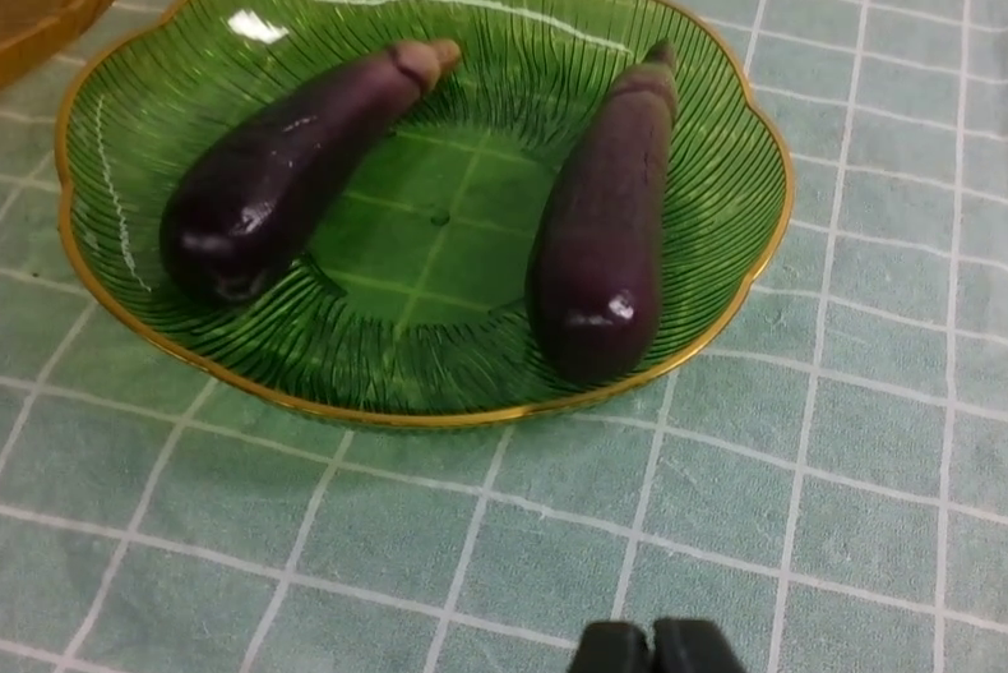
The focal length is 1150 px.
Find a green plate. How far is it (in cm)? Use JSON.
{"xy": [387, 336], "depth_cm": 39.5}
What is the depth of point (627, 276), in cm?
36.5
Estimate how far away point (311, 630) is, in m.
0.328
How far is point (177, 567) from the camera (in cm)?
33.6
